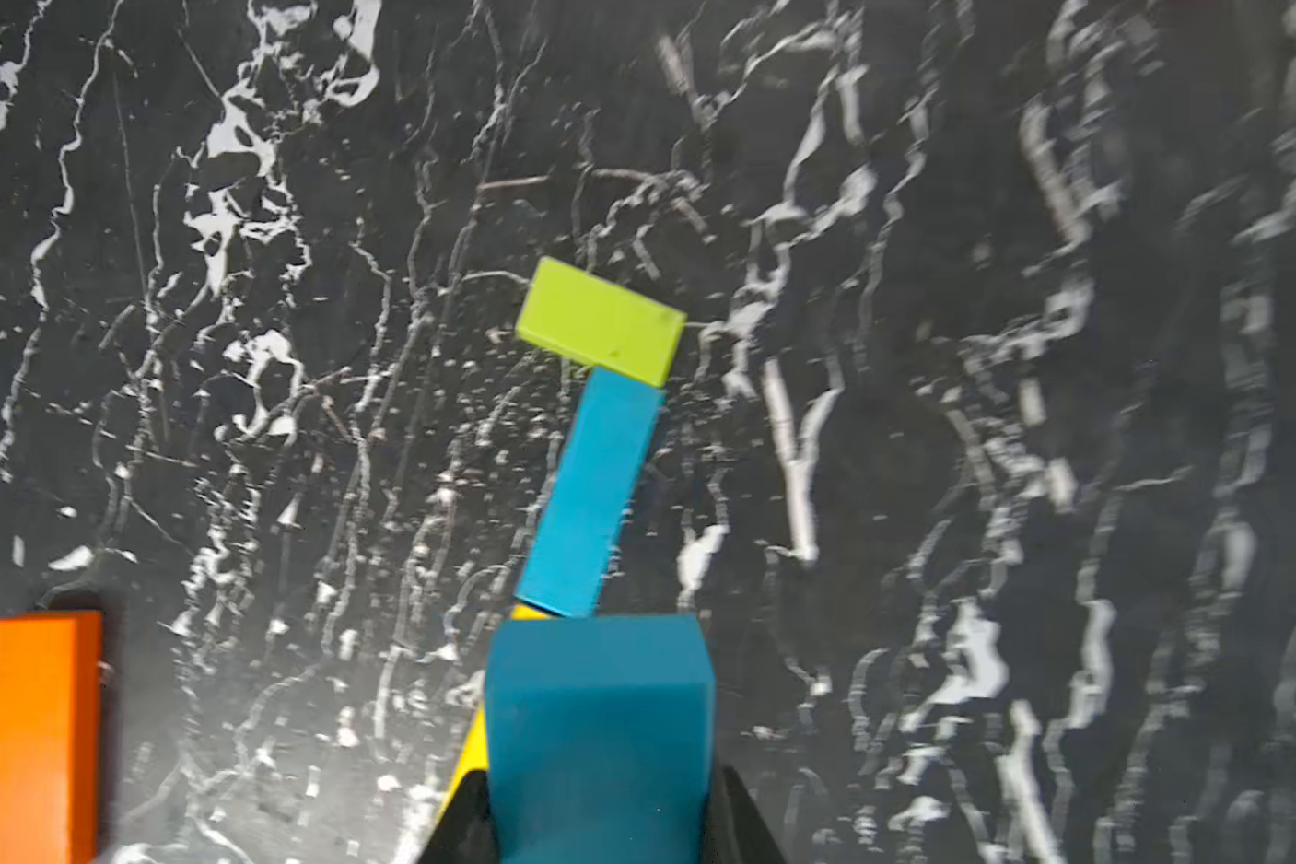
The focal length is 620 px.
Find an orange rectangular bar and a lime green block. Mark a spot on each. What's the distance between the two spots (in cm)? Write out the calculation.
Orange rectangular bar: pixel (50, 644), depth ≈ 22.4 cm
Lime green block: pixel (584, 318), depth ≈ 24.3 cm
Gap in the image plane ≈ 22.4 cm
Depth gap = 24.3 − 22.4 = 1.9 cm
Total distance = √(gap in the image plane² + depth gap²) = √(22.4² + 1.9²) = 22.5 cm
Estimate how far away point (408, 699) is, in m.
0.25
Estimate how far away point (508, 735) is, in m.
0.07
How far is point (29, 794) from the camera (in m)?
0.22
